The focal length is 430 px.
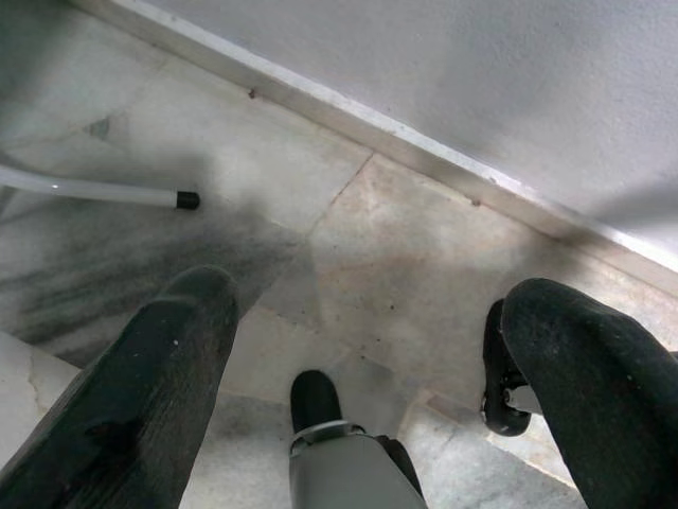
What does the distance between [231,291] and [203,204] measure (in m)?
0.61

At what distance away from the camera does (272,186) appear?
2.196ft

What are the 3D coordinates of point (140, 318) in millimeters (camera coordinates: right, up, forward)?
(-34, -10, 71)

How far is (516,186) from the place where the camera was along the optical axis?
605mm

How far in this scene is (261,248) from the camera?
65.8 centimetres

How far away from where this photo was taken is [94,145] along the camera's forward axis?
0.68 metres

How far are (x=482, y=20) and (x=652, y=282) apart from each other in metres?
0.54

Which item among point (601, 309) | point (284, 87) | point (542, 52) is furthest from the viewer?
point (284, 87)

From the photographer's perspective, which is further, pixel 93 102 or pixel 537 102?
pixel 93 102

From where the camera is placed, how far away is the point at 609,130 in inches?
16.66

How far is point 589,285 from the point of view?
652 millimetres

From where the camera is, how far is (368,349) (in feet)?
2.11

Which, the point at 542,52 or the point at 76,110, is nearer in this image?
the point at 542,52

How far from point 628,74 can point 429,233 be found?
34.6 centimetres

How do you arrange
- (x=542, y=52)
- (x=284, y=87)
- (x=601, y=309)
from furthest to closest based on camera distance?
1. (x=284, y=87)
2. (x=542, y=52)
3. (x=601, y=309)

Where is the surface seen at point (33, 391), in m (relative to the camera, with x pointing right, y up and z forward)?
(-0.455, -0.199, 0.629)

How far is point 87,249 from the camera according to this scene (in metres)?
0.66

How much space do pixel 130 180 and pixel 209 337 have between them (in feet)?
2.24

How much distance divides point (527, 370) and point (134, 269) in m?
0.67

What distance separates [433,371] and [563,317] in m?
0.58

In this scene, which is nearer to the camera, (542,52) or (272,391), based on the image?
(542,52)

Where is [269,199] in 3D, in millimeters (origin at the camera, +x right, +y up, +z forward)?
(-114, 87, 667)

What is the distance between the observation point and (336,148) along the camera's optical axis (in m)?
0.67
